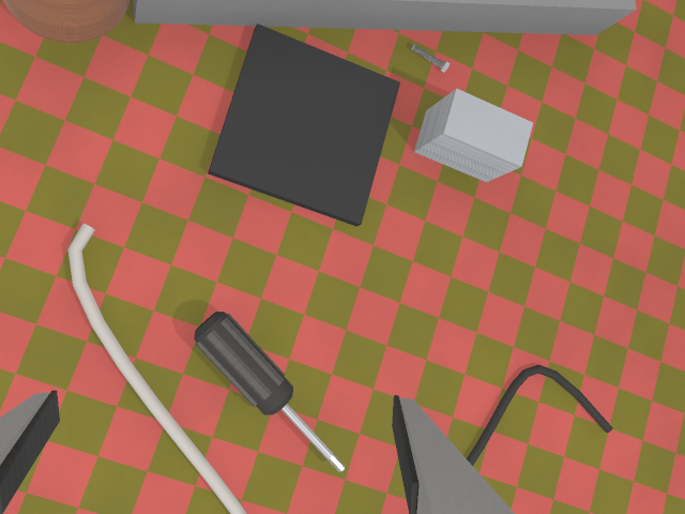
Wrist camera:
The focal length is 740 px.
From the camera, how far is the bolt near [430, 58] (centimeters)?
about 44.2 cm
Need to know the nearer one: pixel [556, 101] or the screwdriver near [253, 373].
the screwdriver near [253, 373]
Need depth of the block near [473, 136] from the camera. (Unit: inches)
about 15.9 in
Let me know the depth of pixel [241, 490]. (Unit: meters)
about 0.382 m
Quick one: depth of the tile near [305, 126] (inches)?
about 16.1 in
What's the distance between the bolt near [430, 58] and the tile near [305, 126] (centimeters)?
about 9.2 cm
